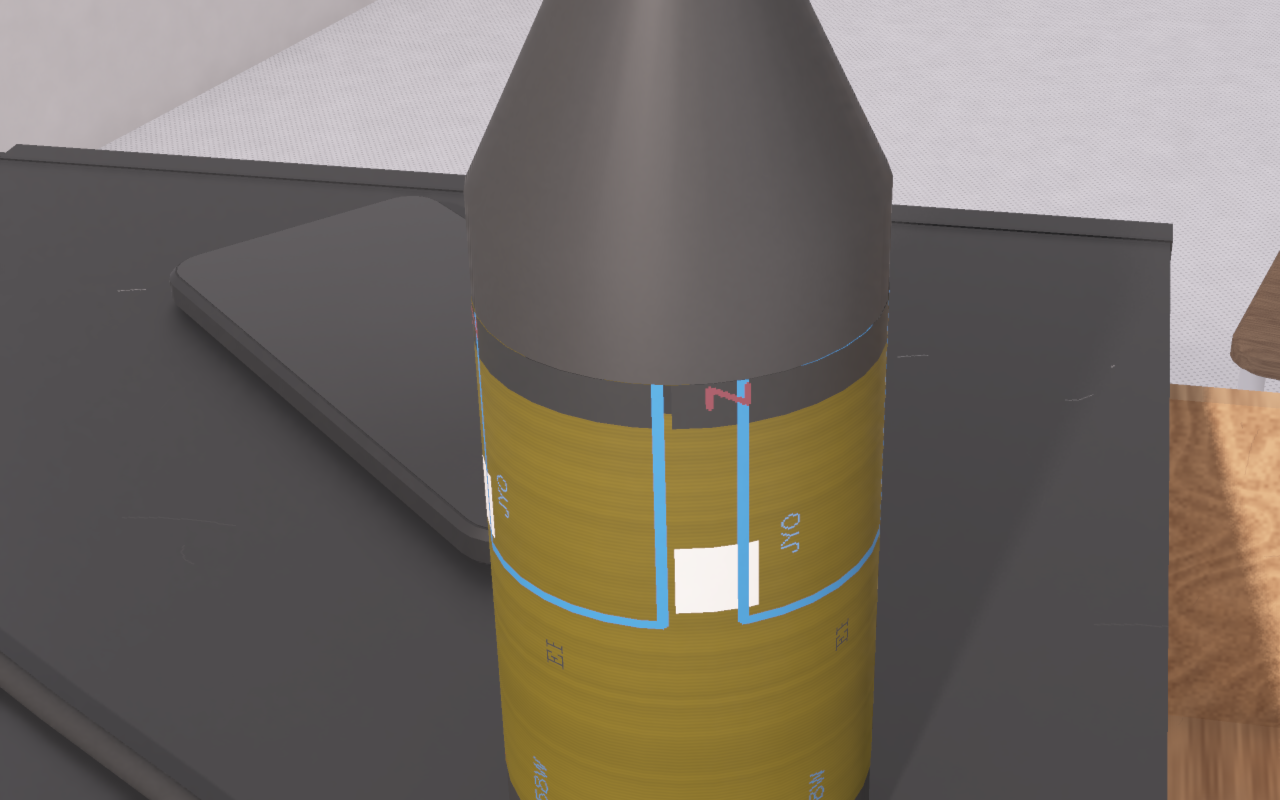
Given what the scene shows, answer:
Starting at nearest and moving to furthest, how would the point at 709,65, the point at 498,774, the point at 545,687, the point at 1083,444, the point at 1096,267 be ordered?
1. the point at 709,65
2. the point at 545,687
3. the point at 498,774
4. the point at 1083,444
5. the point at 1096,267

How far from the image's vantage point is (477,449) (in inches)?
15.81

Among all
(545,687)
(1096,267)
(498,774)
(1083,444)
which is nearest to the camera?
(545,687)

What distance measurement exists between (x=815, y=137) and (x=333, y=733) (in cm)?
14.7

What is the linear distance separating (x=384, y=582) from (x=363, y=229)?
14.1cm

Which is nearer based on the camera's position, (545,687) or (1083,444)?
(545,687)

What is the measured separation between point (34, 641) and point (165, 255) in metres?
0.162

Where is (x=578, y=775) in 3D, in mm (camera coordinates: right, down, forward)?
(-9, 53, 284)

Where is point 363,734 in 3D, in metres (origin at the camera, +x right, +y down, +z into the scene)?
(-0.046, 0.056, 0.338)

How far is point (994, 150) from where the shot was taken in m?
3.811

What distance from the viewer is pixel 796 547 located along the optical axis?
0.866ft

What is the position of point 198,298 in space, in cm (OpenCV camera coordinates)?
(-10.2, -2.3, 46.5)

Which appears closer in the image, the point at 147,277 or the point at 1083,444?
the point at 1083,444

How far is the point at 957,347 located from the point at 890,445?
0.151ft

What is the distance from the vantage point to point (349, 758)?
33.3cm

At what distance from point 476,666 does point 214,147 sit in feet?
12.136

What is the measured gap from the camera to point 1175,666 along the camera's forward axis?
0.537m

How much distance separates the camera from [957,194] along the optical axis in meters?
3.639

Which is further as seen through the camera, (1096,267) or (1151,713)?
(1096,267)

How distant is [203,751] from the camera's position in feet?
1.099

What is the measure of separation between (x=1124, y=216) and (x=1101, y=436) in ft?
10.597

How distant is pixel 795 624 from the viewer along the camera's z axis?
27.0 centimetres

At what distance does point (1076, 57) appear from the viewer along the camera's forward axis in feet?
13.885
